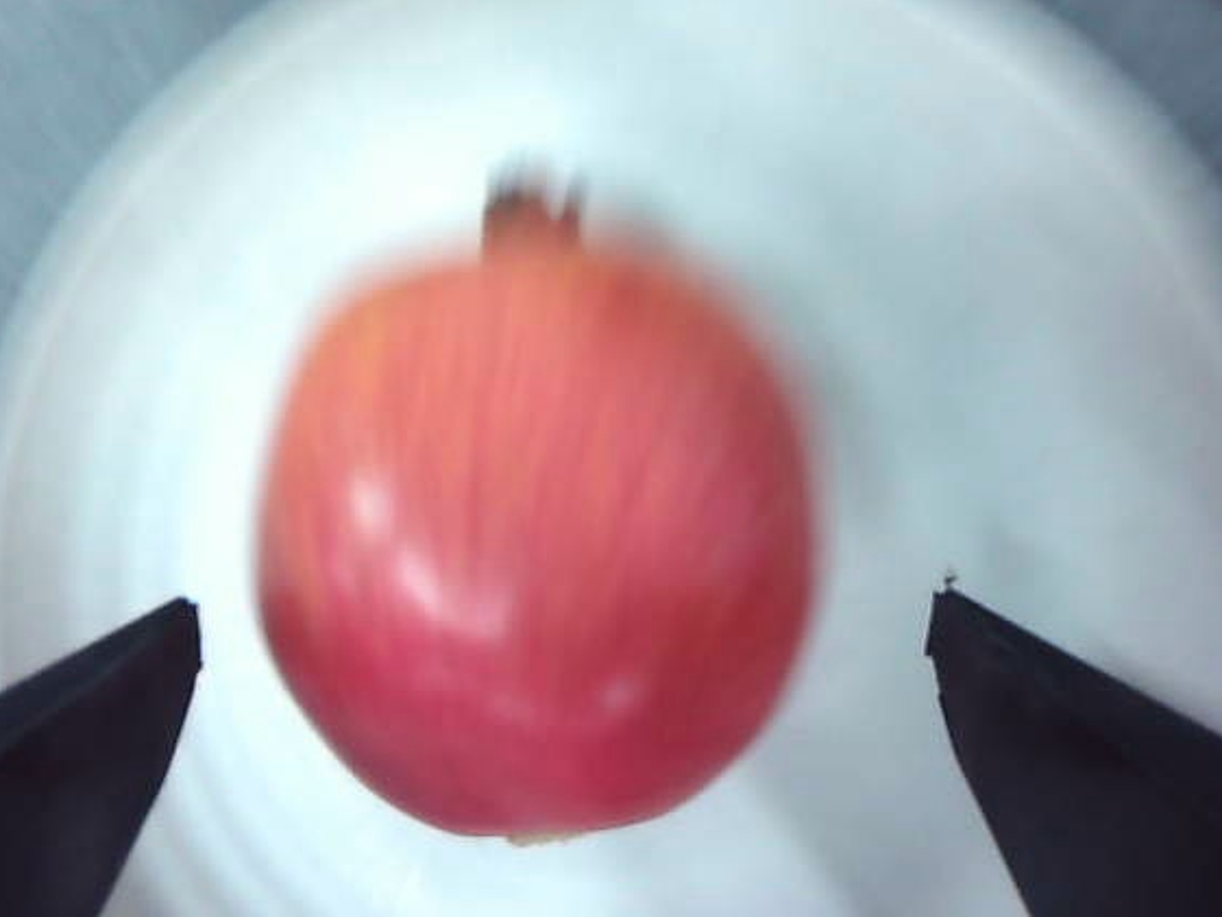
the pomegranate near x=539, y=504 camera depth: 11.4cm.
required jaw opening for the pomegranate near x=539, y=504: 7.4cm.
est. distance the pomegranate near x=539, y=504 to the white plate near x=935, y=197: 10.1cm.
